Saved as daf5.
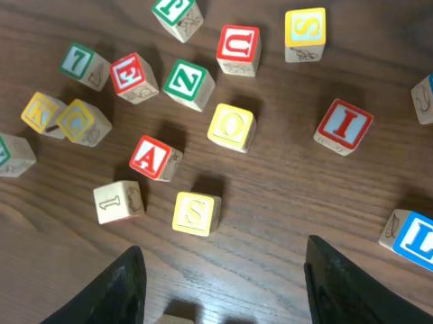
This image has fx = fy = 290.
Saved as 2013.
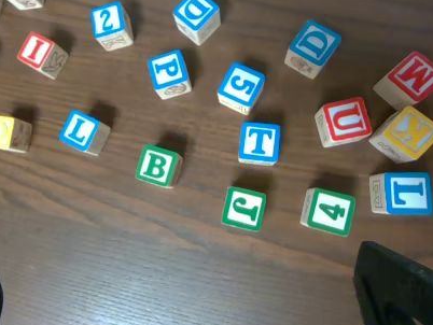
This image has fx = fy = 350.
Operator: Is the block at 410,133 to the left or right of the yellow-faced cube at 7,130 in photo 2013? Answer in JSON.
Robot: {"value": "right"}
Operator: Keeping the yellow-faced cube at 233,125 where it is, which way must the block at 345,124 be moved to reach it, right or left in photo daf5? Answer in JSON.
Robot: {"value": "left"}
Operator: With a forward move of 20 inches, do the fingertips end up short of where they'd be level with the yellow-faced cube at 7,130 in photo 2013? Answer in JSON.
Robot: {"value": false}
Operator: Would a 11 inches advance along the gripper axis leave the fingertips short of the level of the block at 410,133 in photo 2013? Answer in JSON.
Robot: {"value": false}
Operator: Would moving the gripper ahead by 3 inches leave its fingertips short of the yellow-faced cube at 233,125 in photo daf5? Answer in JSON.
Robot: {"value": true}
